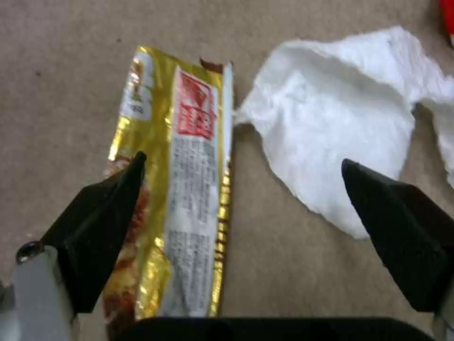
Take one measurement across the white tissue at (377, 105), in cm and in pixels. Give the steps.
Real span ≈ 12.8 cm
Edge pixels: (287, 187), (430, 58)
Span in pixels = sqrt((430 - 287)^2 + (187 - 58)^2) = 193 px
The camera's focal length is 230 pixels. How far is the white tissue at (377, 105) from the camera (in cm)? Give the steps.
Depth = focal length * real span / span in pixels = 230 * 12.8 / 193 = 15.3 cm
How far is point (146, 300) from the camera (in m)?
0.123
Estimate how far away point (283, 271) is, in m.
0.144
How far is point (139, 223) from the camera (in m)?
0.130
